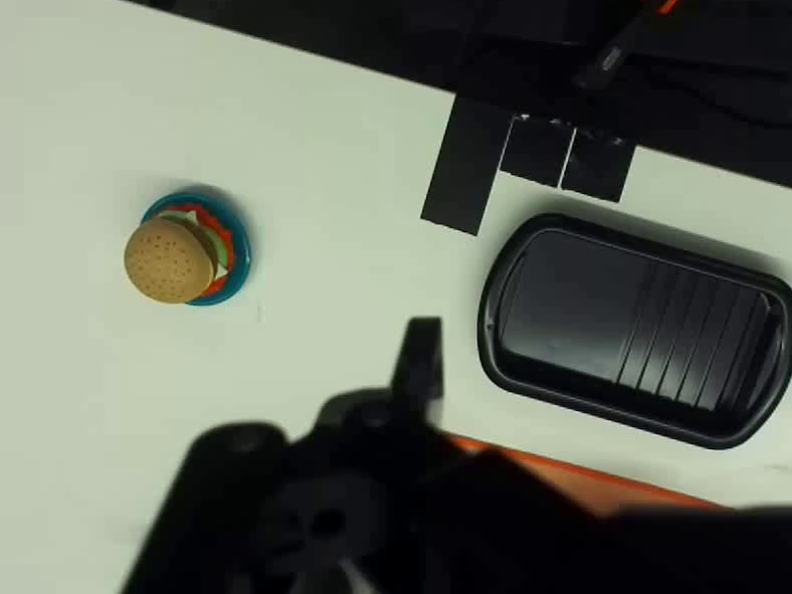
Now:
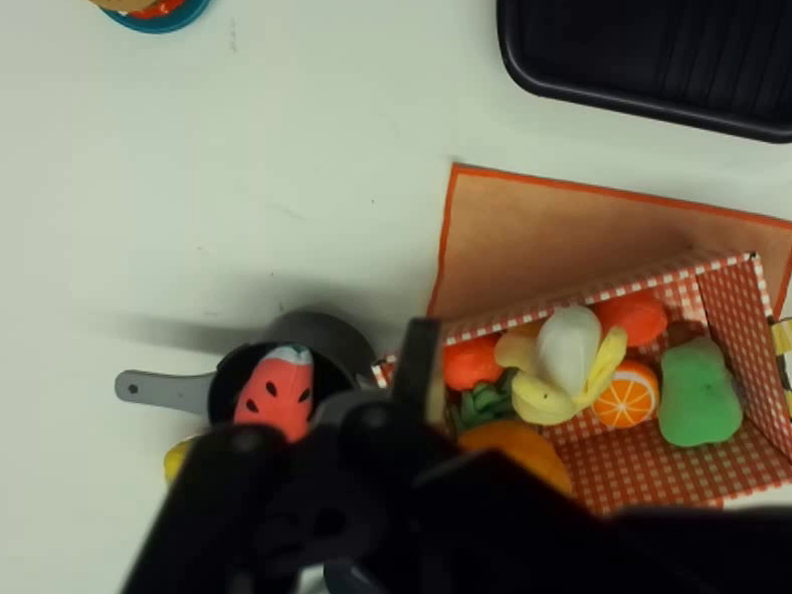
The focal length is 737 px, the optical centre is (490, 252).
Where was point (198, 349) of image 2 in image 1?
hidden
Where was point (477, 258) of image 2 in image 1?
hidden
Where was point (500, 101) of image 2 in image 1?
[477, 383]
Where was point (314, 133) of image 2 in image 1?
[317, 393]
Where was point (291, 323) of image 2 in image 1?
hidden
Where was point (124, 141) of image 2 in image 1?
[158, 385]
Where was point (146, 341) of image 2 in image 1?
hidden
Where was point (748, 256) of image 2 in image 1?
hidden
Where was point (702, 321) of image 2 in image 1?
hidden
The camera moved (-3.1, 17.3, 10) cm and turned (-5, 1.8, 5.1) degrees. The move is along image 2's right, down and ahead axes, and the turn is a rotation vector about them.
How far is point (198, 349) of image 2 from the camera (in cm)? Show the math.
Match in image 1: hidden, so can't triangulate
Depth ≈ 61.3 cm
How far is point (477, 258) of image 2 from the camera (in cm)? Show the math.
Match in image 1: hidden, so can't triangulate
Depth ≈ 58.8 cm
